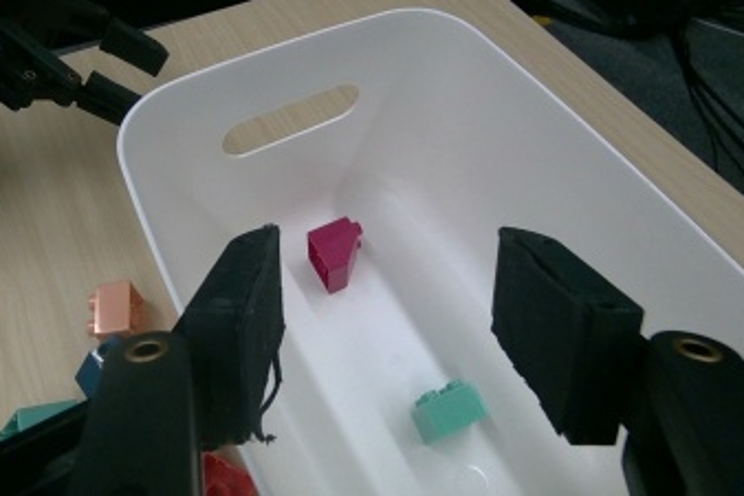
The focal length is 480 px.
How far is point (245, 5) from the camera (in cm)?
47.7
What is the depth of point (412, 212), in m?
0.344
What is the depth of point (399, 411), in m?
0.279
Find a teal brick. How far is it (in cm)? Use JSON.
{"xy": [450, 408], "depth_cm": 25.2}
